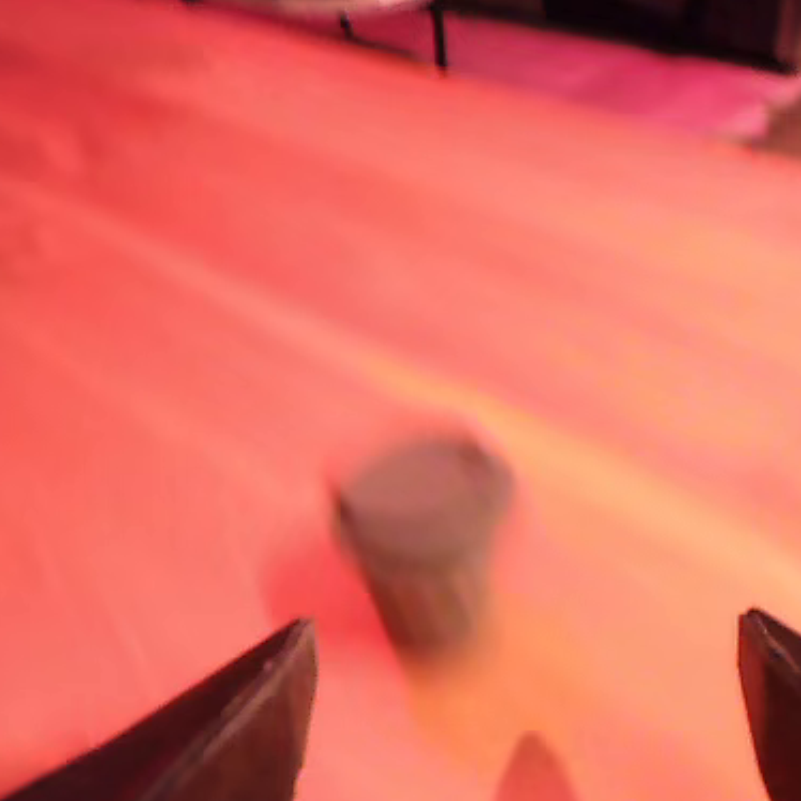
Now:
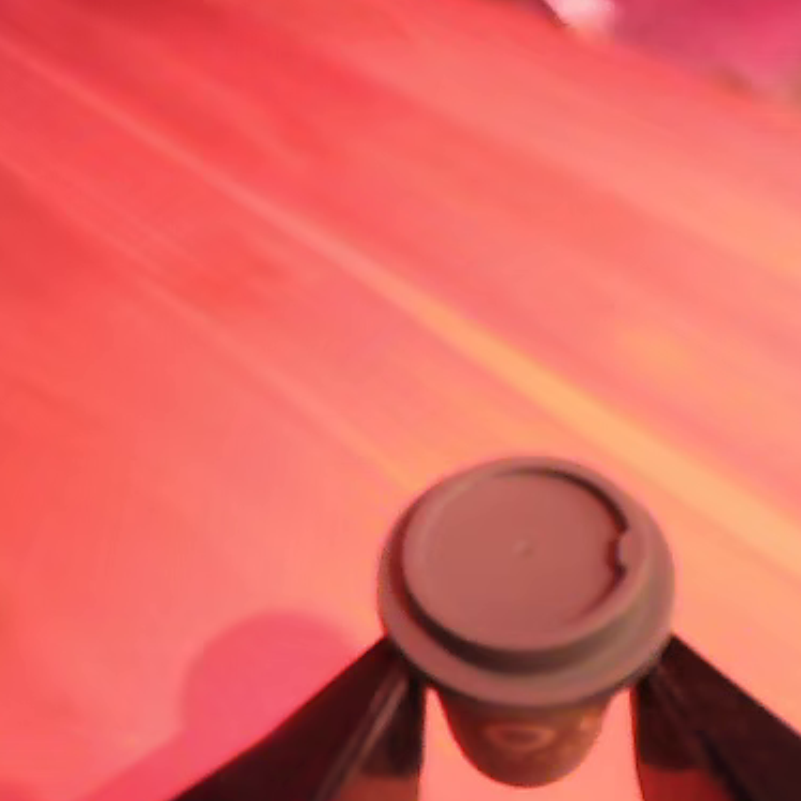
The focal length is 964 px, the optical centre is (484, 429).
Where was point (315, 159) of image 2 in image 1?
[94, 157]
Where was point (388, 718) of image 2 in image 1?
on the gripper
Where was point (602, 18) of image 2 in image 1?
hidden
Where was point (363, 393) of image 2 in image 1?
[98, 337]
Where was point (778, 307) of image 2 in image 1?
[513, 244]
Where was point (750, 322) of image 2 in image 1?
[485, 257]
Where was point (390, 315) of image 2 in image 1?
[140, 274]
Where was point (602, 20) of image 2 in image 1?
hidden
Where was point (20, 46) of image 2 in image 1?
out of view
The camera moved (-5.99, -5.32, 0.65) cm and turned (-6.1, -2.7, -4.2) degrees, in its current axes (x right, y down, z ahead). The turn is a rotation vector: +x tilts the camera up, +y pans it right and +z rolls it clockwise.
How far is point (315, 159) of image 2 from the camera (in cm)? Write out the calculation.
Match in image 1: (94, 157)
Lens distortion: small
With the camera's turn undone = (94, 157) rotated by (6.1, 2.7, 4.2) degrees = (157, 21)
Shift in x = 157 - 315 = -158 px
Pixels from centre = 157 - 484 = -327 px
Depth = (focal length × move right - pixels from centre × move ahead) / shift = (964 × (-5.99) - (-327) × 0.65) / (-158) = (-5774.36 - (-212.55)) / (-158) = -5561.81 / (-158) = 35.2 cm
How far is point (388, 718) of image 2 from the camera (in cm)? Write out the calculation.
Match in image 1: it moves with the camera, so can't triangulate
Depth ≈ 10.2 cm
